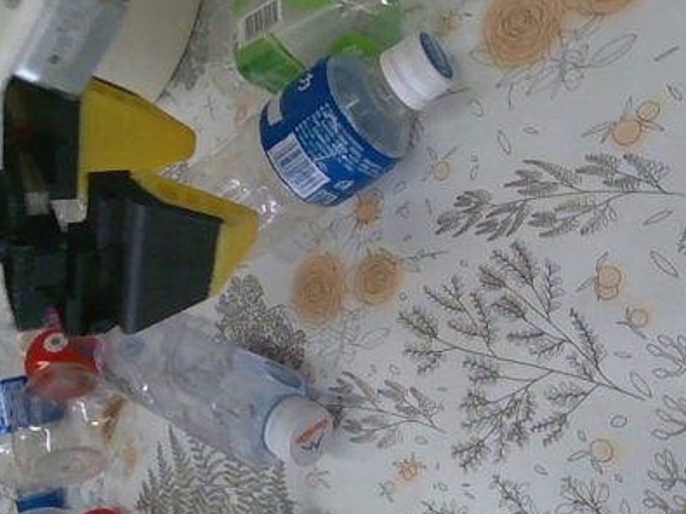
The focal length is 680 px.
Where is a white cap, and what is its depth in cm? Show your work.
Location: (419, 73)
Opposite edges: (399, 43), (435, 97)
Size in pixels = √((435 − 399)² + (97 − 43)²) = 65 px
Actual size ≈ 2.8 cm
Depth = focal length × actual size ÷ size in pixels = 680 × 2.8 ÷ 65 = 29.3 cm
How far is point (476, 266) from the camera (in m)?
0.317
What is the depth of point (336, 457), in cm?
36.0
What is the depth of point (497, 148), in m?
0.316
